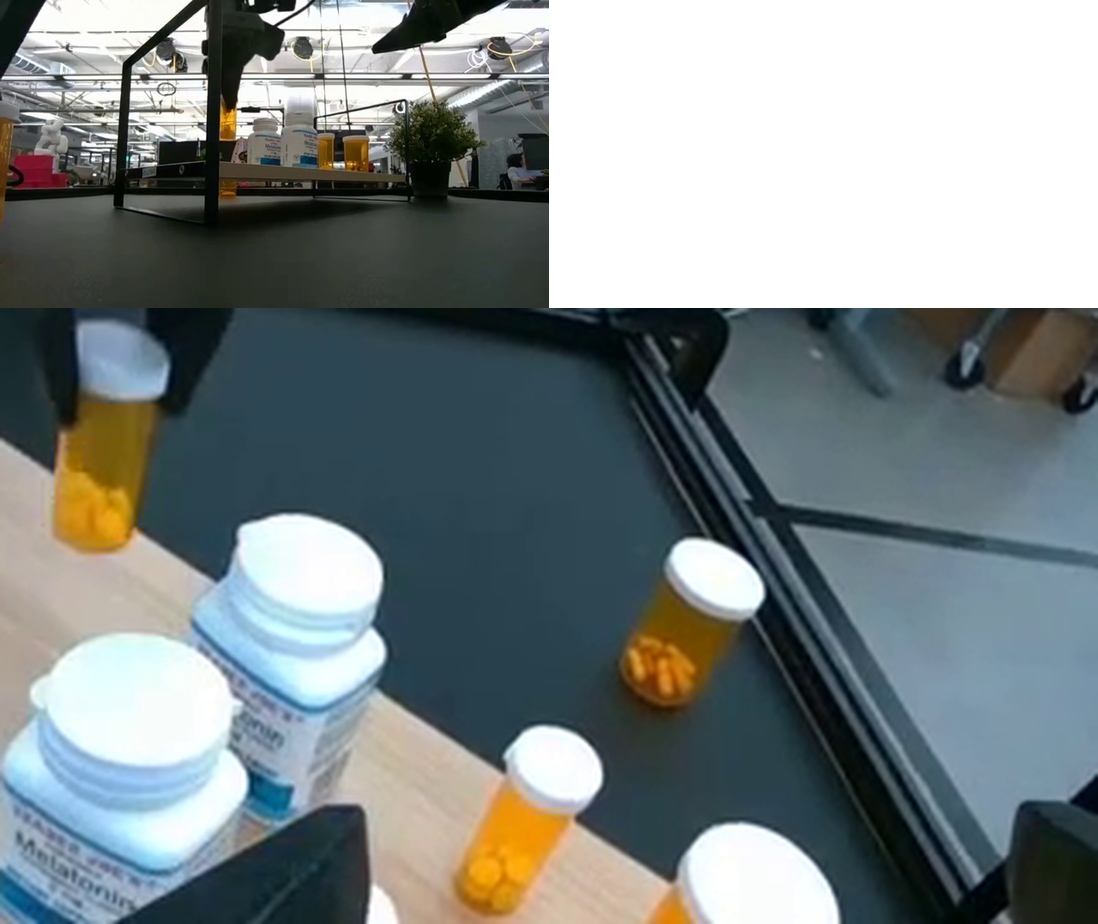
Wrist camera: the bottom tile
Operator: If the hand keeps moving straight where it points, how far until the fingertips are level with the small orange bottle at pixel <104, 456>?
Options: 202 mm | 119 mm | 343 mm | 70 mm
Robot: 202 mm
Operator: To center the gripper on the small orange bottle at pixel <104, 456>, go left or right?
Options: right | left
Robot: left
